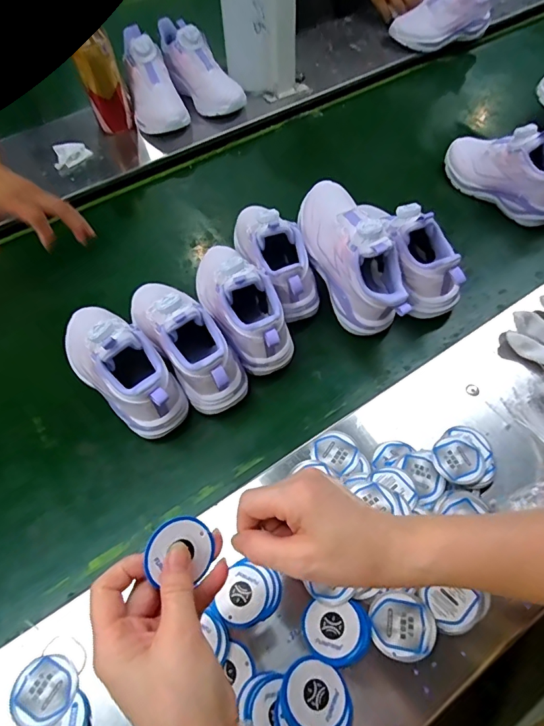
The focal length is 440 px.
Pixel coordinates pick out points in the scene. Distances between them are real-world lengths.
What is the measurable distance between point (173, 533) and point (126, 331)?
0.239m

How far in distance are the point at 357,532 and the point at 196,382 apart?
9.95 inches

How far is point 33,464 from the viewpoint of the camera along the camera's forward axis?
0.481 m

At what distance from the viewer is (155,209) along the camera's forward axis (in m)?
0.753

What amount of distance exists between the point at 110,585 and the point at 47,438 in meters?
0.278

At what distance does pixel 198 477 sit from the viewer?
1.562 ft

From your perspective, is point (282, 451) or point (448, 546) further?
point (282, 451)

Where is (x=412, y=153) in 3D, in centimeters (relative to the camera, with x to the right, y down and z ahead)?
(25.0, -37.2, 78.6)

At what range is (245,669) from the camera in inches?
14.01

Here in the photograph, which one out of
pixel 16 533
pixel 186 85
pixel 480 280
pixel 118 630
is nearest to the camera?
pixel 118 630

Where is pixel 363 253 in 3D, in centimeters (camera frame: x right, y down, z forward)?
(10.2, -12.2, 49.3)

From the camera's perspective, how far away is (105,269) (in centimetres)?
71.4

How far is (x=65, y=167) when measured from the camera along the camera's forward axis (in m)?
0.741

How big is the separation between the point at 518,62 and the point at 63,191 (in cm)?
96.3

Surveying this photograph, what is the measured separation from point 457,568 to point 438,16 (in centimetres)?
106.5

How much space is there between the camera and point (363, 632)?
36.2 cm

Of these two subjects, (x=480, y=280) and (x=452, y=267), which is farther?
(x=480, y=280)

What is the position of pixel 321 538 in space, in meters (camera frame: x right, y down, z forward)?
(0.030, 0.108, 0.273)

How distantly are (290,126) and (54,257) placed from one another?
1.651ft

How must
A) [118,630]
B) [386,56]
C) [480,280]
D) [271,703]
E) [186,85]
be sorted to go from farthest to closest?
[386,56] → [186,85] → [480,280] → [271,703] → [118,630]

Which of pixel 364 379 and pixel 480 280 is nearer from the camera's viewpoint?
pixel 364 379

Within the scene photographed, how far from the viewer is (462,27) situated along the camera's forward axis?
921 millimetres

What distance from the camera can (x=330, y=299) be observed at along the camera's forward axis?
1.875 ft
